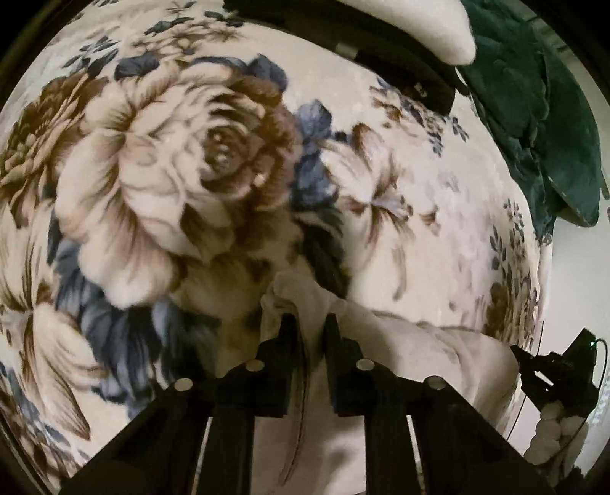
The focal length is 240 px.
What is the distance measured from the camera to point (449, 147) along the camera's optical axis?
0.229 metres

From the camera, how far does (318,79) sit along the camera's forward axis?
6.63 inches

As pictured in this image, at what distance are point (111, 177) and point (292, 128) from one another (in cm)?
12.9

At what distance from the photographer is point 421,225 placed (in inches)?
7.45

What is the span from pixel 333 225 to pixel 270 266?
51mm

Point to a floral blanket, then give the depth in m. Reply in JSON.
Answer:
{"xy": [172, 160], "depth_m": 0.115}

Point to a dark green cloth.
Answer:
(541,114)

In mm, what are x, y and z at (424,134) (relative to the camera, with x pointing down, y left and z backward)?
(-137, -133, -215)

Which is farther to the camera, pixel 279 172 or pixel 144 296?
pixel 279 172

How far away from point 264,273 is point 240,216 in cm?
3.7

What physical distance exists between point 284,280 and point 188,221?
2.51 inches

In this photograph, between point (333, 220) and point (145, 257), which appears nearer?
point (145, 257)

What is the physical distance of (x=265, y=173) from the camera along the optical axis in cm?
14.2

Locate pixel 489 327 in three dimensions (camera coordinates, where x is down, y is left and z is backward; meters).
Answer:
(0.091, -0.231, -0.220)

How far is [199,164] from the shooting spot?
0.123 meters

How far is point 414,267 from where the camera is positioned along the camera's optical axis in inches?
7.00

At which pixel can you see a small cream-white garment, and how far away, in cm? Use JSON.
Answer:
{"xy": [412, 354], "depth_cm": 13.9}

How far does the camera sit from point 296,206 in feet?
0.486

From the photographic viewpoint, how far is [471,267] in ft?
0.693

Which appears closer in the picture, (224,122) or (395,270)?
(224,122)
